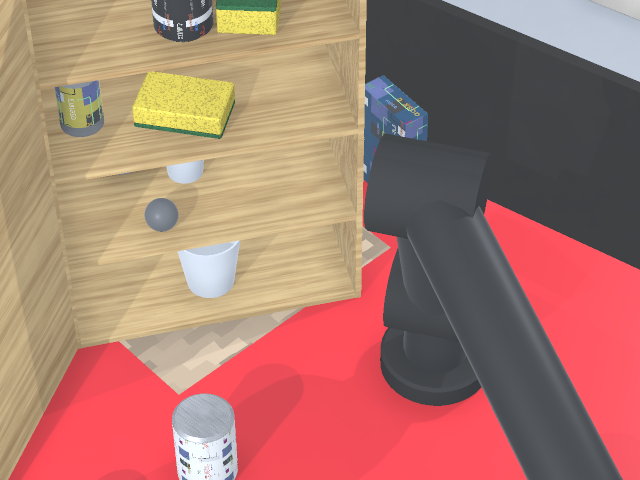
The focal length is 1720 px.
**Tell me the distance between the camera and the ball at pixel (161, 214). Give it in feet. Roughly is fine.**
7

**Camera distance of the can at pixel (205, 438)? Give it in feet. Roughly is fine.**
7

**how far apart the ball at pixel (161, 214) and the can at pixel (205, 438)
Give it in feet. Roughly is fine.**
1

